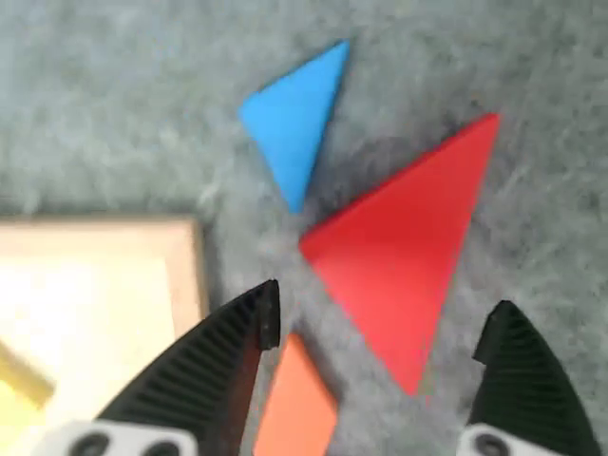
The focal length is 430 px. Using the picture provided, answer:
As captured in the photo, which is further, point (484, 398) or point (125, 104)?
point (125, 104)

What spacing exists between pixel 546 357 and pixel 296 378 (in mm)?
84

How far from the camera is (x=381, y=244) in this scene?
0.447ft

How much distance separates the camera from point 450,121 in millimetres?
133

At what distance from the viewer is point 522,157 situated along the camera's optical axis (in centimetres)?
13.5

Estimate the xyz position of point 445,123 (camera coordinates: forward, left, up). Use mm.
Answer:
(133, -45, 31)

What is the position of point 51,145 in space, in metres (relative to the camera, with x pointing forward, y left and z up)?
(0.142, 0.081, 0.025)

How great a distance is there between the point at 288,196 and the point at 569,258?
9.7 centimetres

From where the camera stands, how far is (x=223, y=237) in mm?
148

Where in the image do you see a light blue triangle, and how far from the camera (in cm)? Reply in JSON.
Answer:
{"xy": [294, 118], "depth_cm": 12.5}

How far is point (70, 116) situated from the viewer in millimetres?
138

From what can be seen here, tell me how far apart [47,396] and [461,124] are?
0.583 ft

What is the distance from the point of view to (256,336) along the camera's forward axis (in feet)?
0.364

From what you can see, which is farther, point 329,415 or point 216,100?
point 329,415

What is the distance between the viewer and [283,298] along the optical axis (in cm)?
15.6

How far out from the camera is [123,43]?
131 millimetres

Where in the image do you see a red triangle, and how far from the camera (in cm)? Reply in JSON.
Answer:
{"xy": [400, 252], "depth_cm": 13.7}

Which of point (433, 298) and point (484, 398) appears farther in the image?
point (433, 298)

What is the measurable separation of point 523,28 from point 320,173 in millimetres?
71
